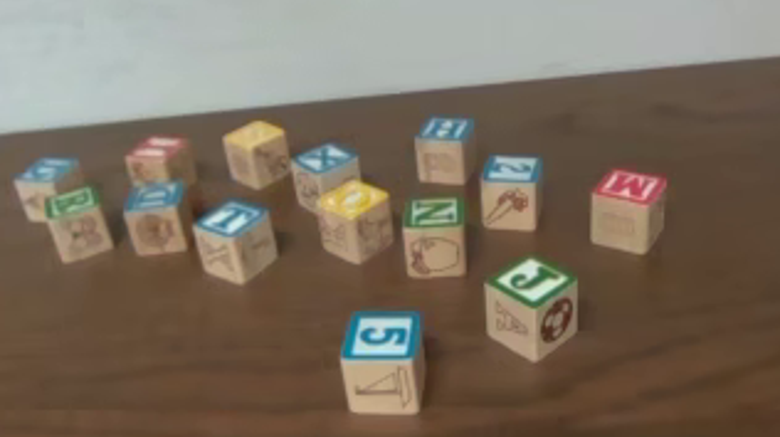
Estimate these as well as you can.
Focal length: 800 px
Any idea how wide the yellow-topped cube at (255, 146) is (inches)? 1.6 inches
What's the camera's distance to the yellow-topped cube at (255, 146) (inches)? 19.6 inches
